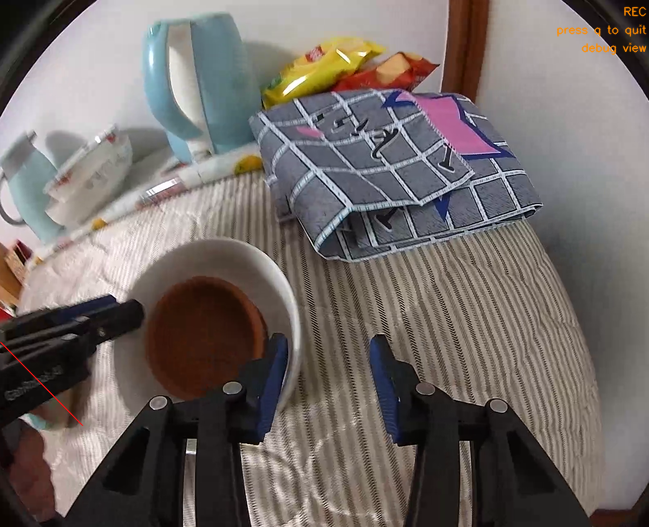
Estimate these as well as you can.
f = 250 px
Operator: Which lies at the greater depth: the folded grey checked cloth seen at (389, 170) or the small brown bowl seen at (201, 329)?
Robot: The folded grey checked cloth.
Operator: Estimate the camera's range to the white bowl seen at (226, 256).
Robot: 14.3 cm.
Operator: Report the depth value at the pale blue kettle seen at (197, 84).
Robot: 20.2 cm.
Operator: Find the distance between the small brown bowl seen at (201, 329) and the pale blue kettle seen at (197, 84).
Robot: 26.0 cm.
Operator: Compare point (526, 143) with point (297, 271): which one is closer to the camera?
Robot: Point (297, 271).
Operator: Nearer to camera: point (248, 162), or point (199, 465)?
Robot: Point (199, 465).
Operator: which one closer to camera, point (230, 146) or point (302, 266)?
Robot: Point (302, 266).
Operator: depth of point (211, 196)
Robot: 25.9 cm.
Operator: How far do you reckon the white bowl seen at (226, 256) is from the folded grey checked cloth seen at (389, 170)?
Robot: 15.2 cm.
